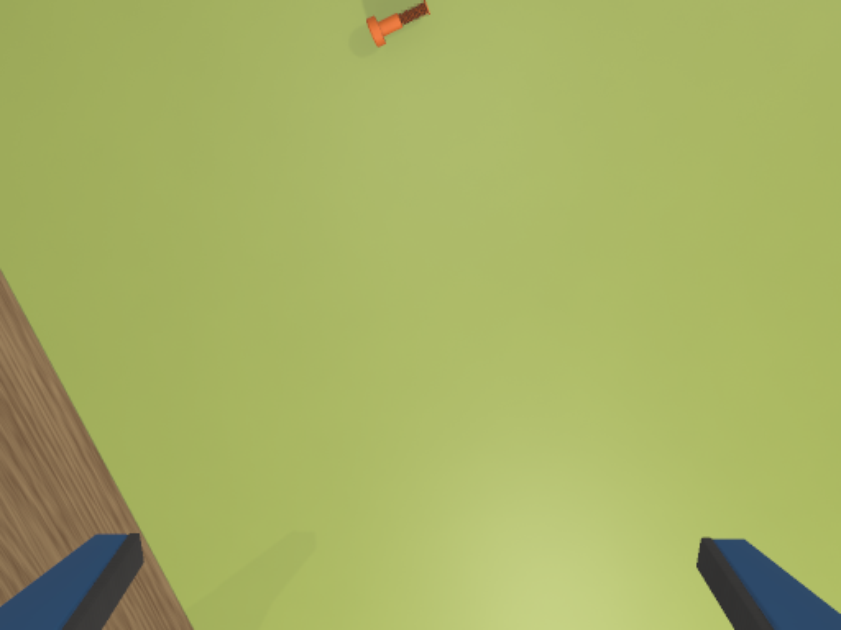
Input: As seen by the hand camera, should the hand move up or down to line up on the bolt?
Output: Up
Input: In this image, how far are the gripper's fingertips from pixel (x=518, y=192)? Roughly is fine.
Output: 14 cm
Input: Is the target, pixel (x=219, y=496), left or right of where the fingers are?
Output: Left
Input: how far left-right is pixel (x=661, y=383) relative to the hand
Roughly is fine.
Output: 9 cm right
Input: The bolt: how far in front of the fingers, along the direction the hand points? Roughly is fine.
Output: 12 cm
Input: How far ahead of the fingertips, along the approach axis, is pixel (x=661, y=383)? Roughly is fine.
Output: 12 cm
